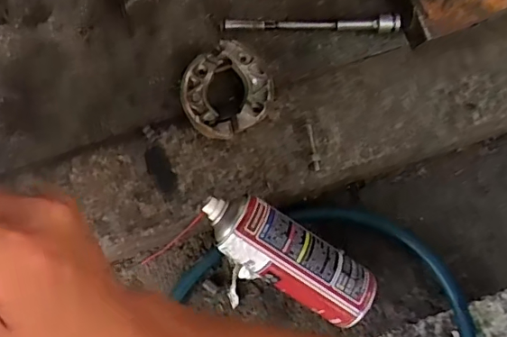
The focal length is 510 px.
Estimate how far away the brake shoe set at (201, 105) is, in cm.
56.5
